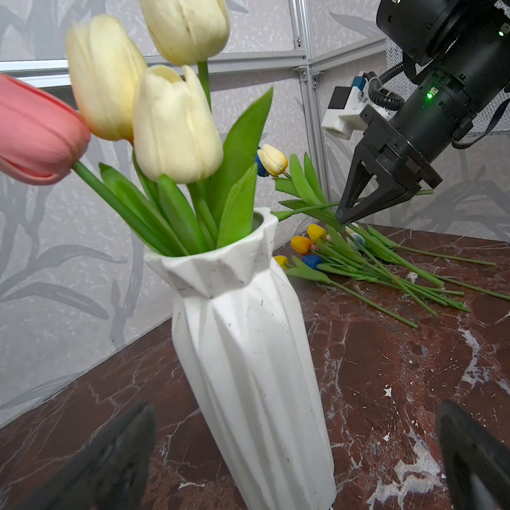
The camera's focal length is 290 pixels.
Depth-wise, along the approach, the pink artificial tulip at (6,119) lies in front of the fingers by 2.0 inches.
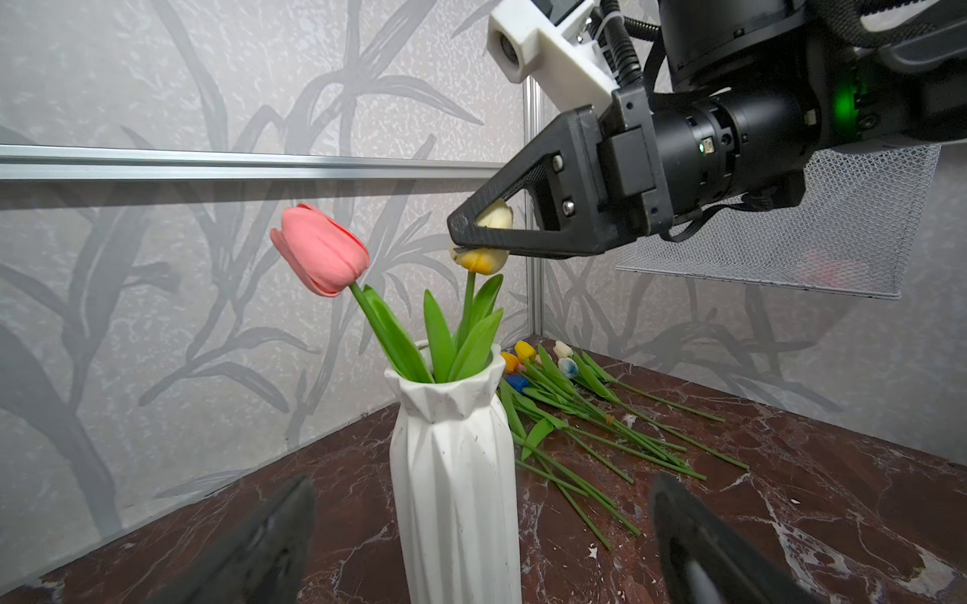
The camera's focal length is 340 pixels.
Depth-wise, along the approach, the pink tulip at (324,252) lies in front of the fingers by 3.7 inches.
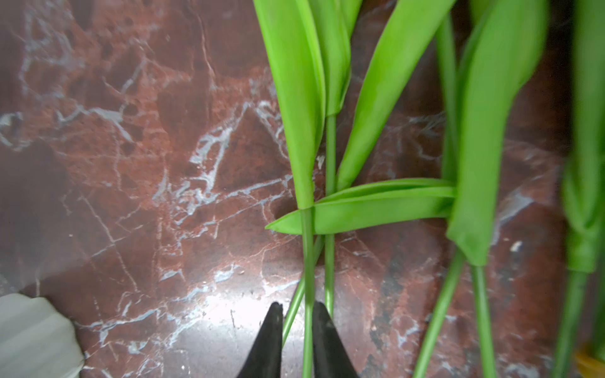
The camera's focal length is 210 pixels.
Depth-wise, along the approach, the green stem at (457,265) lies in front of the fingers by 0.6 inches.
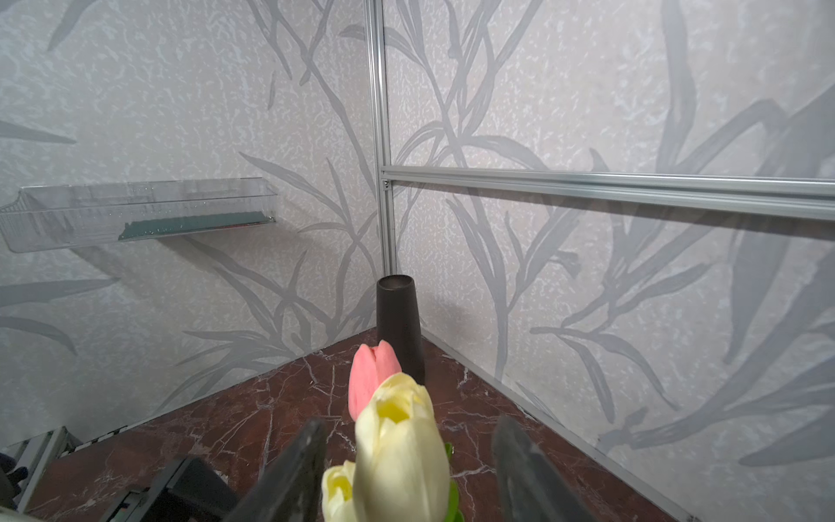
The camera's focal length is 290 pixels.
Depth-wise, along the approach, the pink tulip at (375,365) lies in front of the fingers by 2.7 inches.
